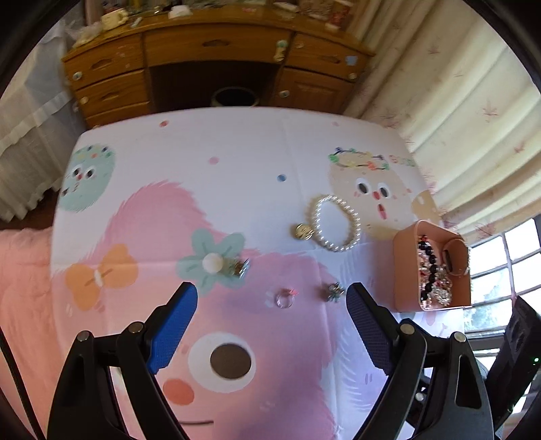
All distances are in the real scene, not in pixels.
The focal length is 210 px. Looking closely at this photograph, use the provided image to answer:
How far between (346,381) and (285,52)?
2.866 ft

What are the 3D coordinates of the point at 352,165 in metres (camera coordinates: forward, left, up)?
(0.303, -0.133, 0.102)

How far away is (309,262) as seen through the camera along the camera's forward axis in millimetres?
231

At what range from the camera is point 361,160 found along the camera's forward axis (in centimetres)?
31.2

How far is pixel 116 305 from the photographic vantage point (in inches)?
6.57

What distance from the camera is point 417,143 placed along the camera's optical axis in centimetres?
49.9

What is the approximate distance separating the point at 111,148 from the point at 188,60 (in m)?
0.529

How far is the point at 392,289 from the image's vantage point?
24.2cm

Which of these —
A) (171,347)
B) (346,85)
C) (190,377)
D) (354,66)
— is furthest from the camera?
(346,85)

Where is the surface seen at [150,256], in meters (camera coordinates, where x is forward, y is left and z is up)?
(0.195, 0.127, -0.028)

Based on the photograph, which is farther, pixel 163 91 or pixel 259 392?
pixel 163 91

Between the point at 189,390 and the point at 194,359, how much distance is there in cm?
3.8

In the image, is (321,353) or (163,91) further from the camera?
(163,91)

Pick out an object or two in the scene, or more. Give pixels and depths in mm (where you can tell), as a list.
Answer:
- white pearl bracelet [335, 225]
- small blue-flower brooch [334, 292]: 220 mm
- pink tray [406, 257]: 234 mm
- pink stone [285, 299]: 211 mm
- pearl-and-flower clip [241, 268]: 210 mm

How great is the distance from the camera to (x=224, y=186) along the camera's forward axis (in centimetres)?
24.1

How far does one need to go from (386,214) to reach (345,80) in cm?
72.3

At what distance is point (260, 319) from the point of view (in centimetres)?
19.8

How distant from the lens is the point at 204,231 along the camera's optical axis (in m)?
0.217
